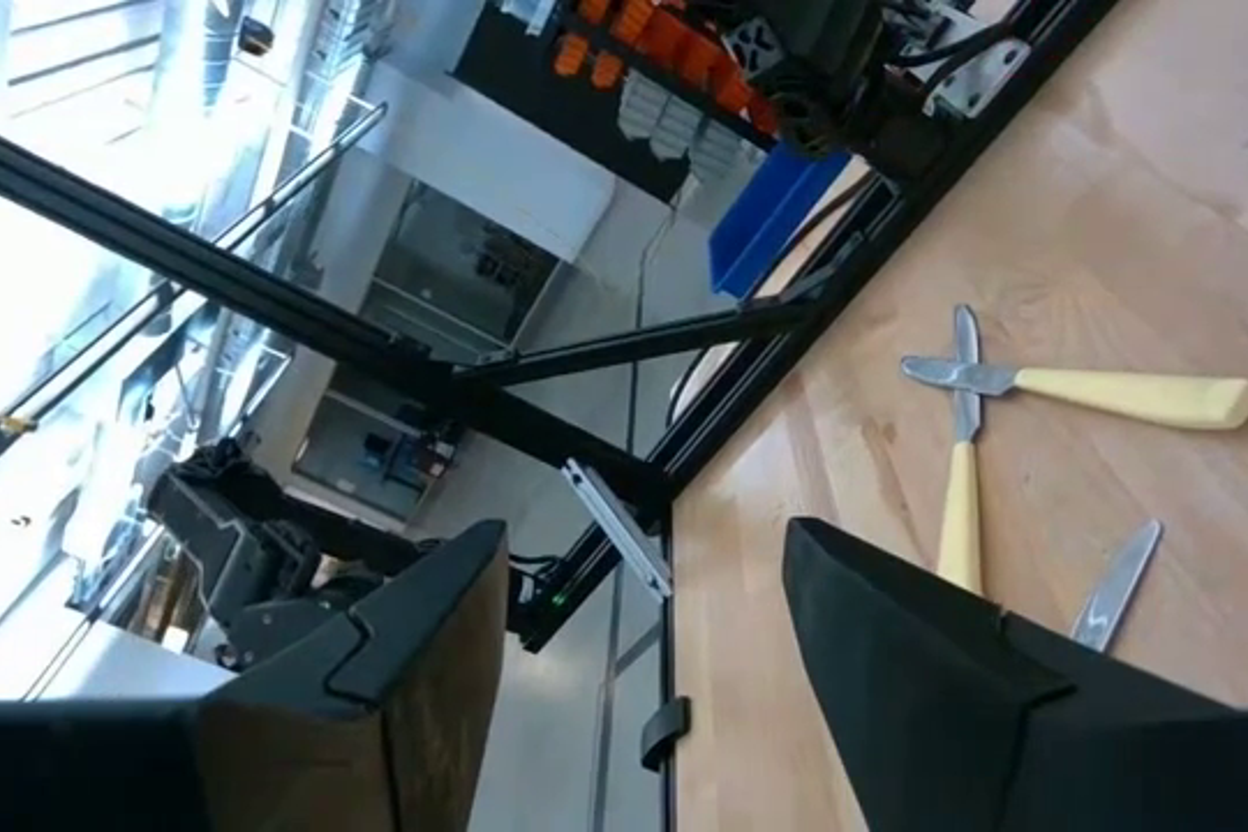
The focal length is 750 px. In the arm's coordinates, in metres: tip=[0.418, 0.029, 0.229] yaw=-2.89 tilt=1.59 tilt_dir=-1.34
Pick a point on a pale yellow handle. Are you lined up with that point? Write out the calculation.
Pale yellow handle: pixel (1198, 403)
Spot straight below the gripper: right of the image
Gap right in the image ≈ 0.085 m, ignoring height (the point only appears left of the landing spot because of the viewpoint)
Gap up in the image ≈ 0.174 m
Image right, in the arm's axes = (cos(yaw), sin(yaw)) = (cos(-2.89), sin(-2.89)) = (-0.969, -0.249)
Image up, in the arm's axes = (-sin(yaw), cos(yaw)) = (0.249, -0.969)
Move = gap right × image right + gap up × image up = 0.085 × (-0.969, -0.249) + 0.174 × (0.249, -0.969) = (-0.039, -0.190) m
Target = tip + move = (0.418, 0.029) + (-0.039, -0.190) = (0.379, -0.161) m
Distance to move = √((-0.039)² + (-0.190)²) = 0.194 m
Lined up (within 0.02 m)? 0.194 ≥ 0.02, so no
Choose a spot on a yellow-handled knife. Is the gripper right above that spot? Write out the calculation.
Yellow-handled knife: pixel (962, 558)
Spot straight below the gripper: right of the image
Gap right in the image ≈ -0.021 m
Gap up in the image ≈ 0.215 m
Image right, in the arm's axes = (cos(yaw), sin(yaw)) = (cos(-2.89), sin(-2.89)) = (-0.969, -0.249)
Image up, in the arm's axes = (-sin(yaw), cos(yaw)) = (0.249, -0.969)
Move = gap right × image right + gap up × image up = -0.021 × (-0.969, -0.249) + 0.215 × (0.249, -0.969) = (0.074, -0.203) m
Target = tip + move = (0.418, 0.029) + (0.074, -0.203) = (0.492, -0.174) m
Distance to move = √(0.074² + (-0.203)²) = 0.216 m
Lined up (within 0.02 m)? 0.216 ≥ 0.02, so no
